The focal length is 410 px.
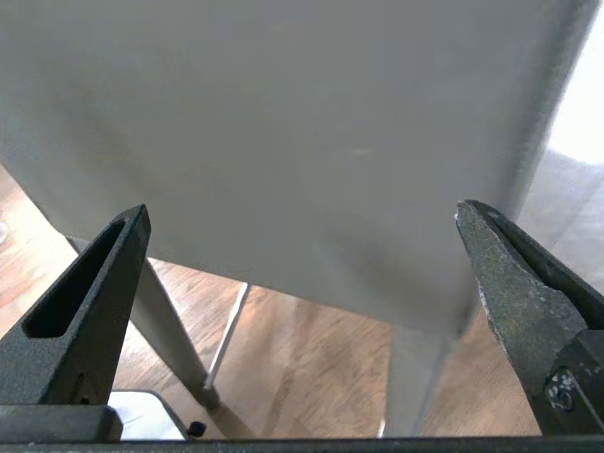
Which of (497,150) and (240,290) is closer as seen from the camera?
(497,150)

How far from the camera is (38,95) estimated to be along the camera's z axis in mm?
235

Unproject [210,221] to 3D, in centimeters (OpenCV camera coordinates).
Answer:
(-6.3, -0.3, 27.6)

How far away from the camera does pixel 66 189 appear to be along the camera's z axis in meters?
0.319

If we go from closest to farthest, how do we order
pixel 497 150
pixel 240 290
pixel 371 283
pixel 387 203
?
pixel 497 150 < pixel 387 203 < pixel 371 283 < pixel 240 290

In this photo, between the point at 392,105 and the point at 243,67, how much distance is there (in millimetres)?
63

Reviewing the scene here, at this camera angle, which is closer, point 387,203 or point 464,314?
point 387,203

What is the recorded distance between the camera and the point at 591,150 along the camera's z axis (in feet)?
3.743

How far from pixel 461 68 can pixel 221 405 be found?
791 mm

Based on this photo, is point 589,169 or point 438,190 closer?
point 438,190

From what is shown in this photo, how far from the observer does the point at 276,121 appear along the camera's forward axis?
18.6 cm

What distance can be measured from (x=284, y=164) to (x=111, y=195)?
0.162 m

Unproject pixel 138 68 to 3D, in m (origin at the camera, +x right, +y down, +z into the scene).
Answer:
(-0.078, -0.075, 0.189)

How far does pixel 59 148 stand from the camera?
0.898 ft

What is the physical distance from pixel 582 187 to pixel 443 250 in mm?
1053

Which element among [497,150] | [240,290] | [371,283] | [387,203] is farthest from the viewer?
[240,290]

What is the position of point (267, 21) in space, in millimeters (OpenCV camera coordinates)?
(-13, -75, 149)

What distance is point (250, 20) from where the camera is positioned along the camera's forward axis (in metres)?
0.151

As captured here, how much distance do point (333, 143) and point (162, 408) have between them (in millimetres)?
781

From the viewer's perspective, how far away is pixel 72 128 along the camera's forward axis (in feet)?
0.816

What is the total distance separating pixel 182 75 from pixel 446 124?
0.381 ft

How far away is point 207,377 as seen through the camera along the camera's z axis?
70.7cm

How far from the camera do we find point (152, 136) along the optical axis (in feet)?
0.742
